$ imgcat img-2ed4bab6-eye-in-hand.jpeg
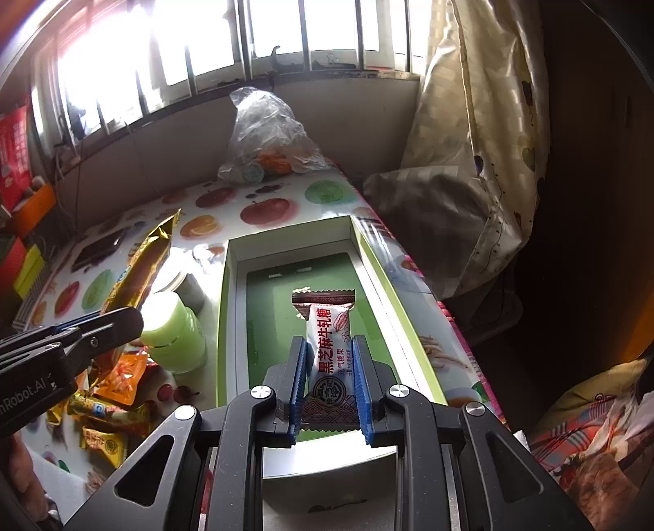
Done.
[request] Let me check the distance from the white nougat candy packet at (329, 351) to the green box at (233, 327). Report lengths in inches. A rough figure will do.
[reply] My estimate is 6in.
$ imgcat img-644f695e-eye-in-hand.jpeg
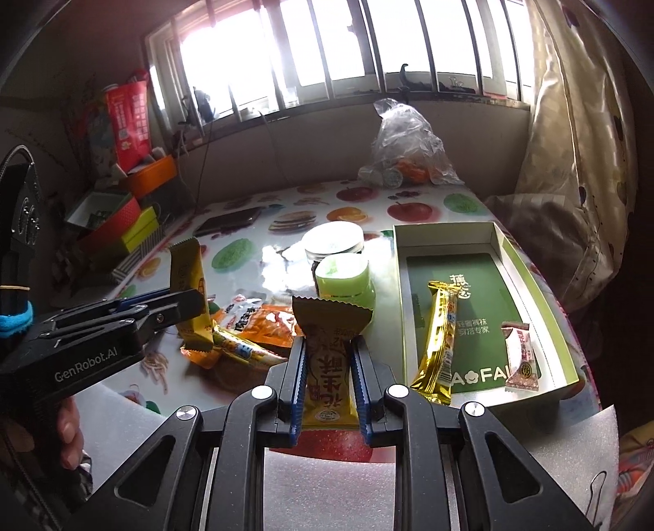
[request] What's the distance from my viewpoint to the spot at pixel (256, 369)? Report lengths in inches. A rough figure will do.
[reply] Its depth is about 9in.
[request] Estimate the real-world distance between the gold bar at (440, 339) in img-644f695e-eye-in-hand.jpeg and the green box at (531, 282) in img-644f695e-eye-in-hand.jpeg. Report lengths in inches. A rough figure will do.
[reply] Just about 5in.
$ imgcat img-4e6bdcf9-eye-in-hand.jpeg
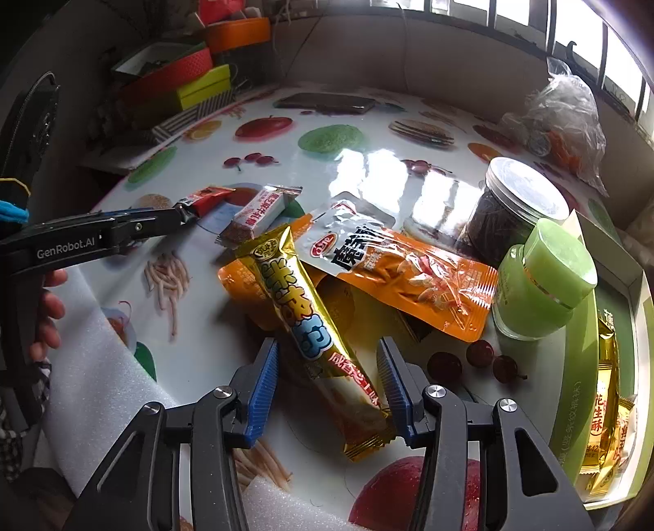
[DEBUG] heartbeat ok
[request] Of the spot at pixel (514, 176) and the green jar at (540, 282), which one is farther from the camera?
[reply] The spot at pixel (514, 176), by depth.
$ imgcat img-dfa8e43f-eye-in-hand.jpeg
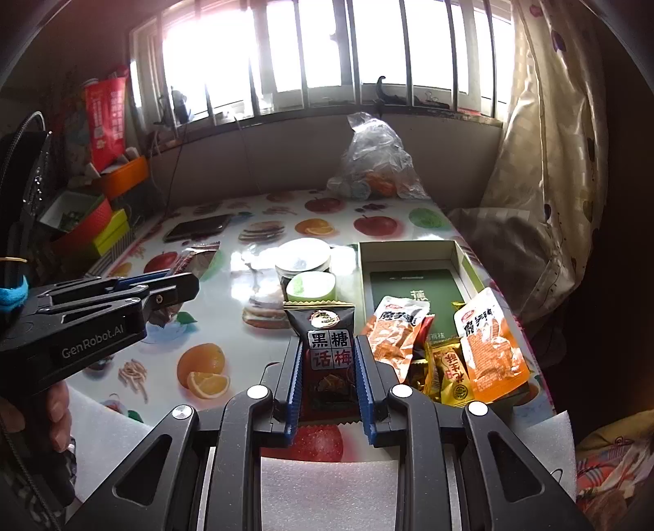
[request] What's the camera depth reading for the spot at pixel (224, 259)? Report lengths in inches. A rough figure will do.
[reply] Maybe 16in.
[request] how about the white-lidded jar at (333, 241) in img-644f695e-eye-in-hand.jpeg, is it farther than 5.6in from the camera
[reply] yes
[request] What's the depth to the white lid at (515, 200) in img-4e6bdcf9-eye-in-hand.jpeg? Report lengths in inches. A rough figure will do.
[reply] Estimated at 5in.
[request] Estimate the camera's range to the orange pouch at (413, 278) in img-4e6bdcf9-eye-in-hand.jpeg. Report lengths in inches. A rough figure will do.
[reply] The camera is 5in from the orange pouch at (413, 278) in img-4e6bdcf9-eye-in-hand.jpeg.
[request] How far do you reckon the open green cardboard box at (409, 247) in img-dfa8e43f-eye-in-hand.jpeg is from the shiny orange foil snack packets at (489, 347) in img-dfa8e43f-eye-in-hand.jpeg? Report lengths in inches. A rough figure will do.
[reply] Looks like 8in.
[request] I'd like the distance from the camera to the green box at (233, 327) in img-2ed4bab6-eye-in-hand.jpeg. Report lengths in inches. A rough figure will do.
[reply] The camera is 9in from the green box at (233, 327) in img-2ed4bab6-eye-in-hand.jpeg.
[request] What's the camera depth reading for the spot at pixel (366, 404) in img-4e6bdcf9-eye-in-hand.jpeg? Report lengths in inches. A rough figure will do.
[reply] Its depth is about 4in.
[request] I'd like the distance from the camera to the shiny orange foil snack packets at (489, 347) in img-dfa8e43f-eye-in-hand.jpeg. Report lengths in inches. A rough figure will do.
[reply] I'd say 7in.
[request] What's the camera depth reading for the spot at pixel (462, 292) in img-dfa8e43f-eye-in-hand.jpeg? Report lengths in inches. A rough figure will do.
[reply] Approximately 12in.
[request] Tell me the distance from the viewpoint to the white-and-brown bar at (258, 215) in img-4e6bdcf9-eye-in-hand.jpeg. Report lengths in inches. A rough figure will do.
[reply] The depth is 7in.
